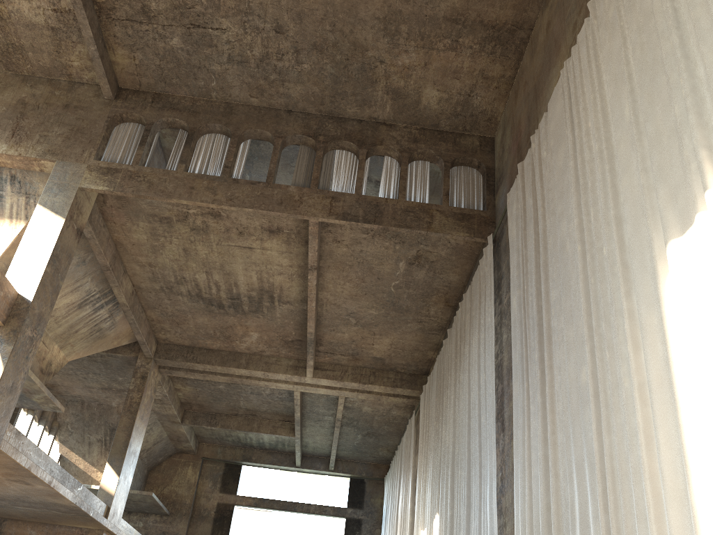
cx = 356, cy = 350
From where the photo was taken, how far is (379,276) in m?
14.2

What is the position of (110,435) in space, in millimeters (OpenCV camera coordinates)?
(-8912, 3067, 22157)

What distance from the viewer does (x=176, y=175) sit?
38.9 ft

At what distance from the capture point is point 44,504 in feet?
44.2

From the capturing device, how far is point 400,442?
2338 cm

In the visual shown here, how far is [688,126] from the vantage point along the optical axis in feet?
16.1

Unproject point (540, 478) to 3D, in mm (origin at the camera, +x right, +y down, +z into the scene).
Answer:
(2133, 1489, 7089)

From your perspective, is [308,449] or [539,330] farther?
[308,449]

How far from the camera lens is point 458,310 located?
45.3 feet

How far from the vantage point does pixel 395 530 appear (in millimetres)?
20244

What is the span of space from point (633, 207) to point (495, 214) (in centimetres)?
655

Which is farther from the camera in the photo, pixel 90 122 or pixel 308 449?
pixel 308 449

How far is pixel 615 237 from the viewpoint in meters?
5.88

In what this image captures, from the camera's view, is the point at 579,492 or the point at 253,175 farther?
the point at 253,175

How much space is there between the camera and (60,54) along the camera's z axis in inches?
483

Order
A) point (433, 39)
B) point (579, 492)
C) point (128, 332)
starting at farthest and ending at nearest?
1. point (128, 332)
2. point (433, 39)
3. point (579, 492)

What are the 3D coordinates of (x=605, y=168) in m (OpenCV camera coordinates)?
(2.65, -1.93, 6.51)

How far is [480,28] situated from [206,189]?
582cm

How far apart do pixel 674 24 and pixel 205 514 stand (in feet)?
78.6

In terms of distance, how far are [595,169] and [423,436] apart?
35.6ft

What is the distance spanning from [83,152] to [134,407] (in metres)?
7.68

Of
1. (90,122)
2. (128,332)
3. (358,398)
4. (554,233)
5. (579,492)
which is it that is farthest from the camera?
(358,398)

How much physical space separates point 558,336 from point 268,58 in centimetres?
832
